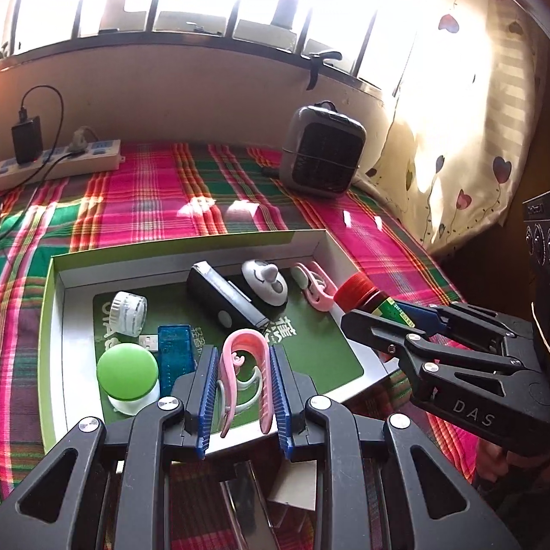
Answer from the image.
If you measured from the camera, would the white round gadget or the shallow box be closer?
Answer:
The shallow box
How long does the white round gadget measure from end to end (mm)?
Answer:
About 43 millimetres
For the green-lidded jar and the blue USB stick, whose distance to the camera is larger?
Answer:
The blue USB stick
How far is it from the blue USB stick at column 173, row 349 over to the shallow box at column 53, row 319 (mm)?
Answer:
About 86 millimetres
